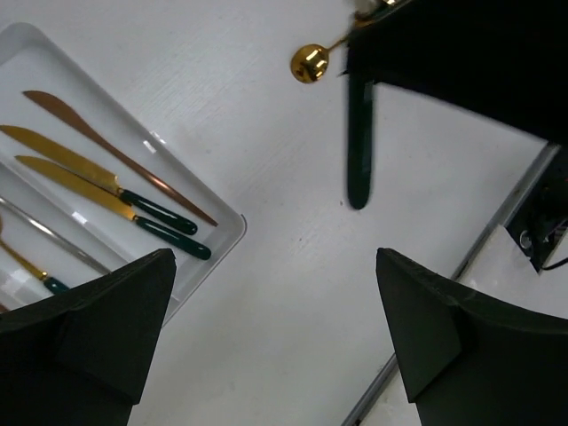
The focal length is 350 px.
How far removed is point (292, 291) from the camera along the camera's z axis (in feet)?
1.377

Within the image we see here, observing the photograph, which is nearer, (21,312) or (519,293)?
(21,312)

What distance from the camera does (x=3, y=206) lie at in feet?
1.012

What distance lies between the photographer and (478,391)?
0.070m

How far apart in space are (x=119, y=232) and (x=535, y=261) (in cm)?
62.3

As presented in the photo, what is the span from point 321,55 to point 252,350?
359 millimetres

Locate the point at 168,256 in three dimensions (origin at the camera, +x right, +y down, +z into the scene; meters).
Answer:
(-0.049, 0.016, 0.143)

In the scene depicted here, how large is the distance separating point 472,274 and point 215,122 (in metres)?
0.430

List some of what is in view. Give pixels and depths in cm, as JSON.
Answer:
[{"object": "tray", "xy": [223, 238], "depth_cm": 37.8}]

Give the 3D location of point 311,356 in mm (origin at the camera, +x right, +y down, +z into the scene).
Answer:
(31, 173, 433)

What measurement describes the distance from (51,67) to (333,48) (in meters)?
0.301

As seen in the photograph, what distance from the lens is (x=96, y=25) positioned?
0.333 m

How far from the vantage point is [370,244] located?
45.7 cm

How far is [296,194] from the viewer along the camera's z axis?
1.364 ft

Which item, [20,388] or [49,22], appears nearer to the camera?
[20,388]

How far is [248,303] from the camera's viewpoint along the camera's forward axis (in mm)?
401

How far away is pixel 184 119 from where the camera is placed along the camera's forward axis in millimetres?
366

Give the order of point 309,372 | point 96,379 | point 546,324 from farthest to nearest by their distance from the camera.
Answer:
1. point 309,372
2. point 96,379
3. point 546,324
